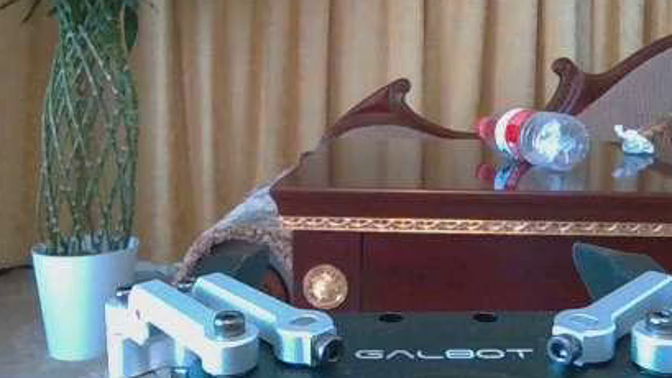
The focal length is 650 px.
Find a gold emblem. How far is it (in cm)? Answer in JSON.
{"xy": [324, 283], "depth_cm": 62.1}
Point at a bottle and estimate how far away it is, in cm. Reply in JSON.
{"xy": [549, 140], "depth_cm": 71.6}
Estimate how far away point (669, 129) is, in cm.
194.0
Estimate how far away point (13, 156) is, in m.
2.70
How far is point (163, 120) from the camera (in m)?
2.67
